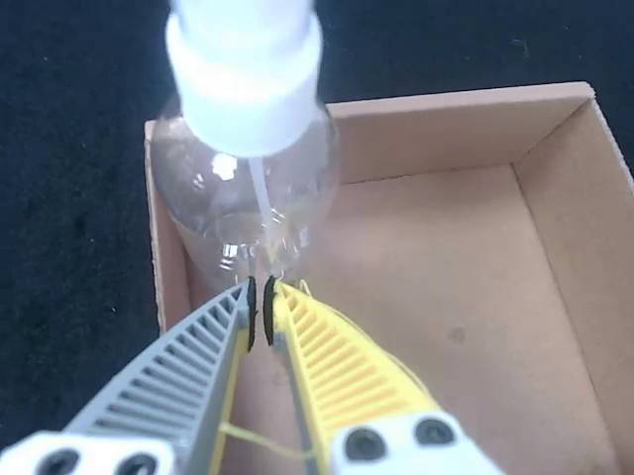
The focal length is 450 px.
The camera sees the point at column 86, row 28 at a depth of 222 mm.
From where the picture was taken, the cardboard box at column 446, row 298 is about 192 mm away.
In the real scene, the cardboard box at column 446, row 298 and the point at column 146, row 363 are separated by 135 mm, point to point.
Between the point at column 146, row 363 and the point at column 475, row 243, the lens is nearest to the point at column 146, row 363.
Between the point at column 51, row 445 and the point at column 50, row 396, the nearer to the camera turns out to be the point at column 51, row 445.
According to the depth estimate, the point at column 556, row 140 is 187 mm from the camera.
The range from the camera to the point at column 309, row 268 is 191 mm.
